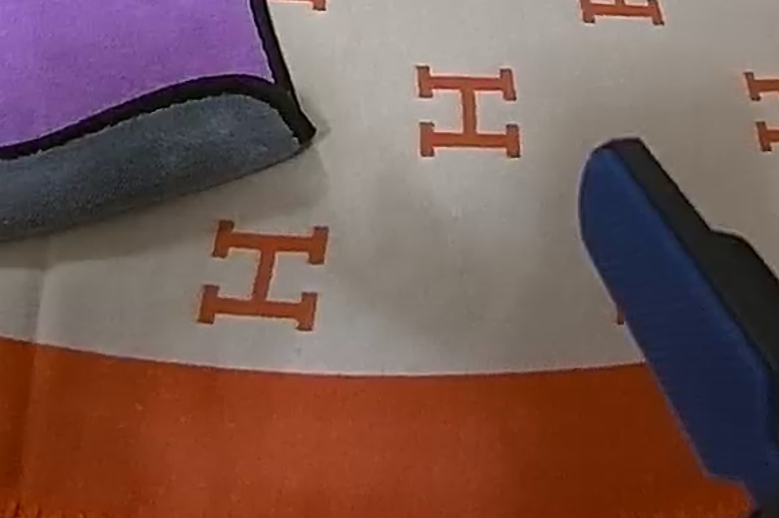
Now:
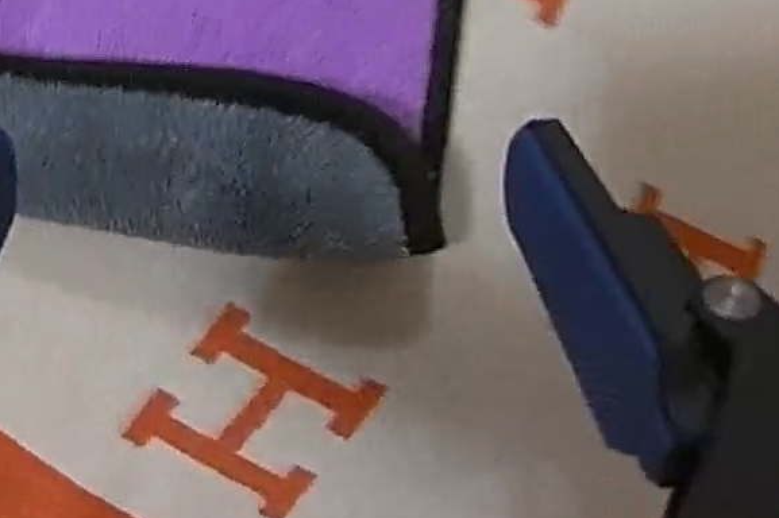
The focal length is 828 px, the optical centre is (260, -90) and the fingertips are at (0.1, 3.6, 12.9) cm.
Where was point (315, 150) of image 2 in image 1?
[224, 109]
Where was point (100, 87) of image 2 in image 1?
[95, 131]
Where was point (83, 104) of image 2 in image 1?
[90, 144]
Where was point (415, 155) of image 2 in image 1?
[278, 90]
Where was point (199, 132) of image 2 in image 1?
[160, 127]
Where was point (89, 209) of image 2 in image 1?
[118, 196]
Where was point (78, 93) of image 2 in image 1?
[85, 140]
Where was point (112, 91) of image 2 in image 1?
[103, 130]
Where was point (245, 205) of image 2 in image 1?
[201, 153]
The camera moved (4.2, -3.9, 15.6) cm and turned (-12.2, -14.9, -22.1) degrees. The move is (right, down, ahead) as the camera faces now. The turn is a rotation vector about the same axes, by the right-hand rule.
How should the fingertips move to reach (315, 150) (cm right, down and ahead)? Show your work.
Match in image 1: (224, 109)
Lens distortion: small
Without the rotation = (224, 109) rotated by (12.2, 14.9, 22.1) degrees = (397, -53)
Shift in y = -53 - 150 = -203 px
Pixels from centre = -53 - (-90) = 37 px
Depth = (focal length * move down - pixels from centre * move ahead) / shift = (828 * (-3.9) - 37 * 15.6) / (-203) = (-3229.2 - 577.2) / (-203) = -3806.4 / (-203) = 18.8 cm
Right of the camera: about 1.3 cm
Down from the camera: about 5.6 cm
From the fingertips = (right, down, depth) - fingertips = (1.3, 5.6, 18.8) - (0.1, 3.6, 12.9) = (1.2, 2.0, 5.9) cm
Between the fingers? no
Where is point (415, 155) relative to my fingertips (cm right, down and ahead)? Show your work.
Match in image 1: (278, 90)
Lens distortion: small
Without the rotation = (278, 90) rotated by (12.2, 14.9, 22.1) degrees = (455, -48)
Shift in y = -48 - 155 = -203 px
Pixels from centre = -48 - (-90) = 42 px
Depth = (focal length * move down - pixels from centre * move ahead) / shift = (828 * (-3.9) - 42 * 15.6) / (-203) = (-3229.2 - 655.2) / (-203) = -3884.4 / (-203) = 19.1 cm
Right of the camera: about 3.7 cm
Down from the camera: about 5.9 cm
From the fingertips = (right, down, depth) - fingertips = (3.7, 5.9, 19.1) - (0.1, 3.6, 12.9) = (3.6, 2.3, 6.2) cm
Between the fingers? no
